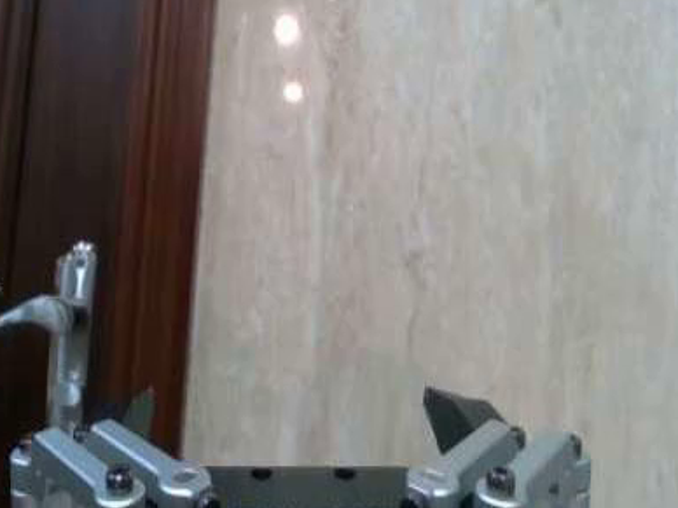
distance camera the point at (364, 23)
Roughly is fine. Say it as you would aloud.

Thirty-eight centimetres

Measure how far the point at (275, 362) and the point at (387, 75) are from each other. Roughly is fine. Say it as you would aloud.

Sixteen centimetres

What's the spatial distance between the point at (364, 23) and the point at (200, 308)? Roughly is fine. Say it as you would aloud.

Eighteen centimetres

Give me the range from the camera to the point at (567, 369). Roughly is fine. Say it as you would aloud.

Thirty-eight centimetres

How far is the point at (458, 189) located from the point at (567, 393)? Roughly is fine. Say it as you would aloud.

Twelve centimetres

I want to know how far the point at (567, 393) is from the camera. Roughly is fine. Say it as you would aloud.

Thirty-eight centimetres

Checking: how far is the point at (275, 362) from my camera right now? Roughly is fine. Say it as you would aloud.

Thirty-seven centimetres

Estimate the distance between the camera and the point at (200, 308). Roughly is fine. Say it as you would aloud.

Thirty-eight centimetres

